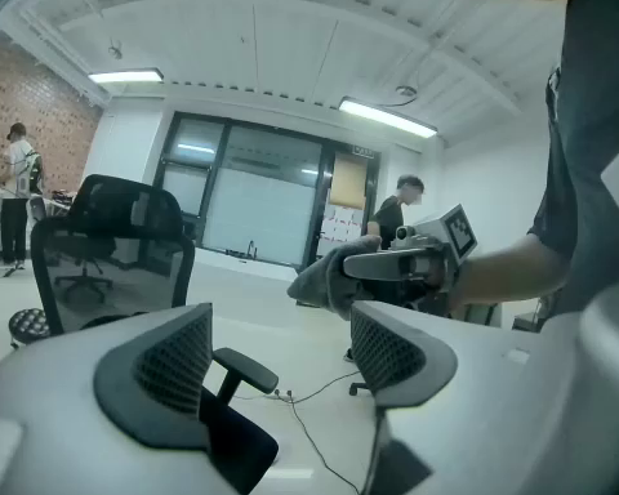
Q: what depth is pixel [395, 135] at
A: Close to 109.7 inches.
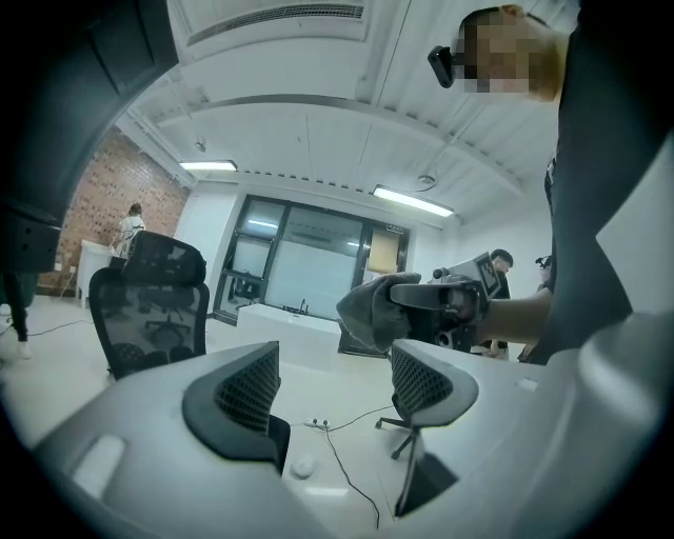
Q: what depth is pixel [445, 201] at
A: Close to 96.6 inches.
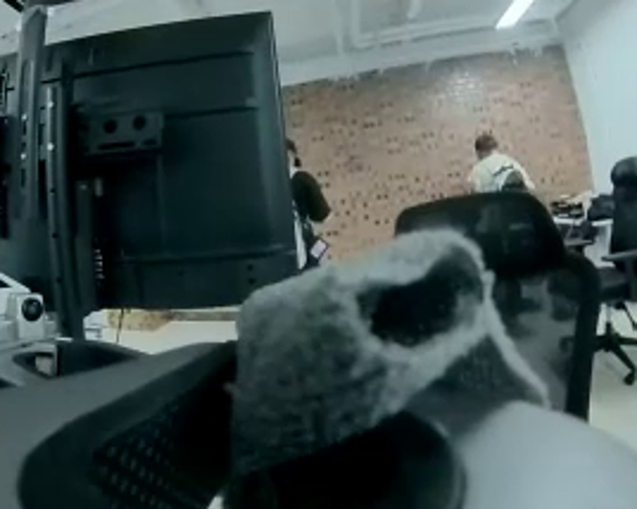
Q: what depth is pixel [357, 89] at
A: Close to 136.0 inches.
